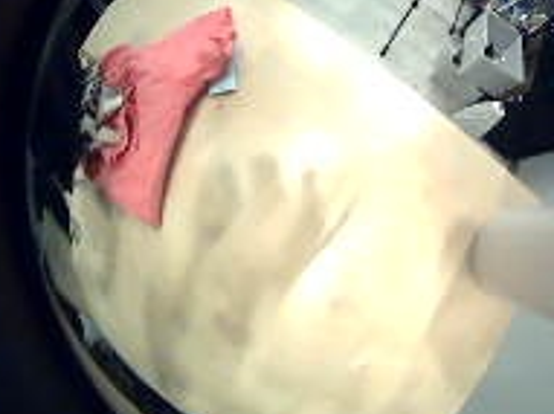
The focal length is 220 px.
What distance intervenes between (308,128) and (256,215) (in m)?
0.135

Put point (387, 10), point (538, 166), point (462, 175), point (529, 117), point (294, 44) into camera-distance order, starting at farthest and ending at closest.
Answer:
point (387, 10) > point (538, 166) > point (529, 117) > point (294, 44) > point (462, 175)

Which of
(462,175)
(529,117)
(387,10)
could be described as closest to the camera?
(462,175)

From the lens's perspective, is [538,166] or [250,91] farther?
[538,166]

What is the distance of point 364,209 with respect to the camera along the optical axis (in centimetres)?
28.9

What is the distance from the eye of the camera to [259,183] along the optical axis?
31.4 centimetres

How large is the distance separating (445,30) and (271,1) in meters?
1.488

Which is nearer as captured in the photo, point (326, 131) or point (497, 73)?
point (326, 131)

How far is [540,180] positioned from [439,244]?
3.472 ft

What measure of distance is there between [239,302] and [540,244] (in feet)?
1.313

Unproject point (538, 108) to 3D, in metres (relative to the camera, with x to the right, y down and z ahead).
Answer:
(1.057, -0.414, 0.385)

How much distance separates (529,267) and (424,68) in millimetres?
1323

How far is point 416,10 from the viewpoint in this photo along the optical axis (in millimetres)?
914

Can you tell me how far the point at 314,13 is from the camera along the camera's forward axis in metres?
1.047

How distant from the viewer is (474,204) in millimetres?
253

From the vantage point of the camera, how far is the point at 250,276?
0.320 meters

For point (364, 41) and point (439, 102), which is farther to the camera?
point (364, 41)

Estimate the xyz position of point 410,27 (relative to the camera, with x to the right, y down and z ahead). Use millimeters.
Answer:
(691, -1168, 928)

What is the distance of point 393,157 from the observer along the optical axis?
279 mm

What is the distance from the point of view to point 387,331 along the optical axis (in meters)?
0.289

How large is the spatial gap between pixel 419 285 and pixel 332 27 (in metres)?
1.376

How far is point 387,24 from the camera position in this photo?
960 mm

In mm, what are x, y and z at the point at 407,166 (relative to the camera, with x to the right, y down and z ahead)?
(182, -56, 275)
